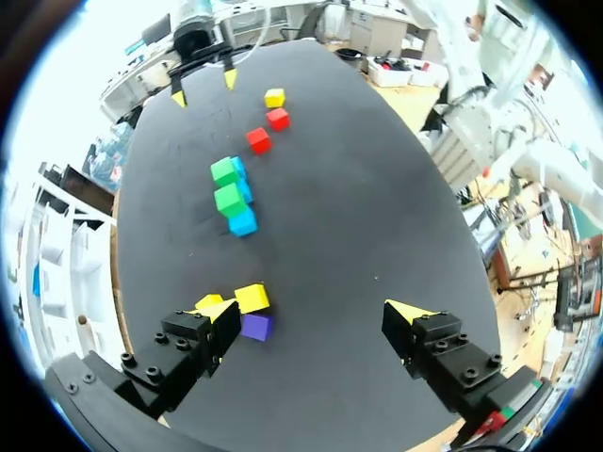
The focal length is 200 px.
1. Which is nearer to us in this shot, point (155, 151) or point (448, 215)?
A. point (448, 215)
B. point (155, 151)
A.
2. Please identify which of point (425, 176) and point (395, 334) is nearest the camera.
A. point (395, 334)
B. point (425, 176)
A.
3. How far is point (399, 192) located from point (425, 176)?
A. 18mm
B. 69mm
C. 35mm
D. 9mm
B.
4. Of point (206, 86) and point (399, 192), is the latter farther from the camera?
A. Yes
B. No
B.
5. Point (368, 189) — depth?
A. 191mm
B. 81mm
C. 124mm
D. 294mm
D.
